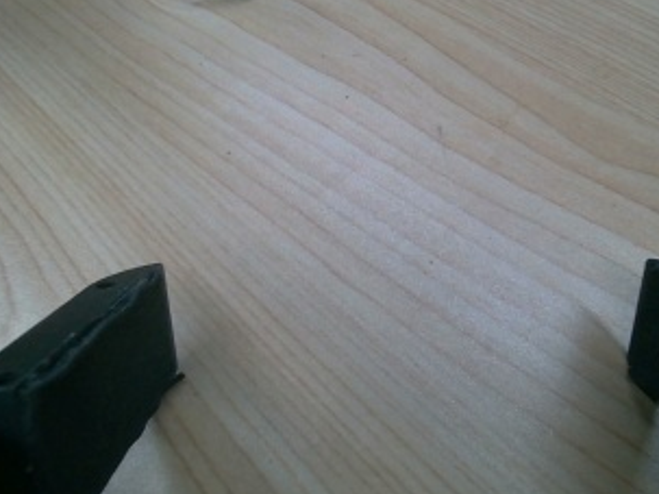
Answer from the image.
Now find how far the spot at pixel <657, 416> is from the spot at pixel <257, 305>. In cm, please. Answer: ~8 cm
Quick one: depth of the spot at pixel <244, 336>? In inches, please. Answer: ~4 in
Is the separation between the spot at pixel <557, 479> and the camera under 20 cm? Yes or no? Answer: yes
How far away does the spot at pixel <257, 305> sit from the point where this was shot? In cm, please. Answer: ~10 cm
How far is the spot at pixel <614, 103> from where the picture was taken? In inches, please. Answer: ~5 in
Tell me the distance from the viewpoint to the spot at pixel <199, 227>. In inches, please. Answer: ~4 in
